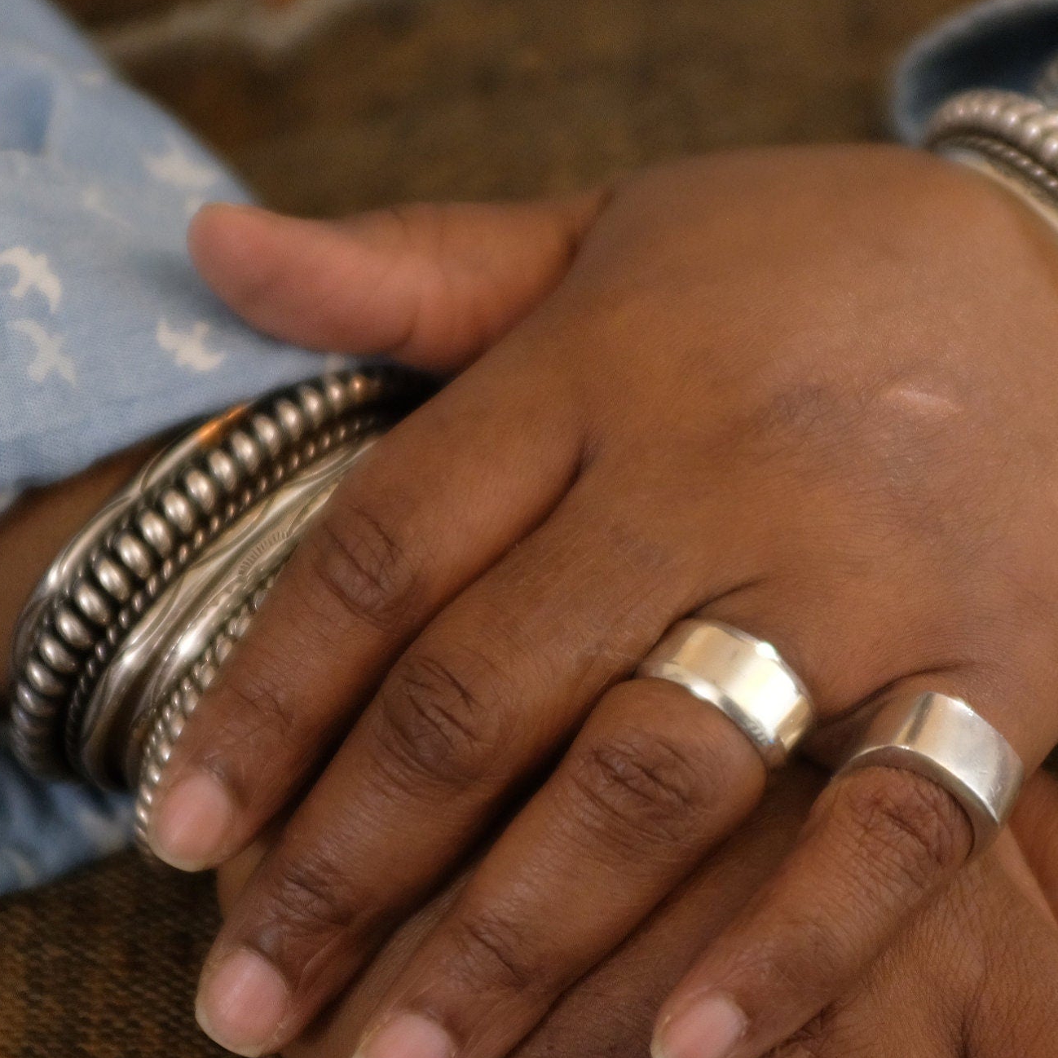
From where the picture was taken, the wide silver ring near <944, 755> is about 0.283 meters away.
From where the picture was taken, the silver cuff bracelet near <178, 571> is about 0.311 meters away.
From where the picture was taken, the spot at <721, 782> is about 0.285 meters away.
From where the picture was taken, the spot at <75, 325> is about 0.319 meters away.
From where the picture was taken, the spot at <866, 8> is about 0.443 meters away.
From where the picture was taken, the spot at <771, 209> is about 0.324 meters away.
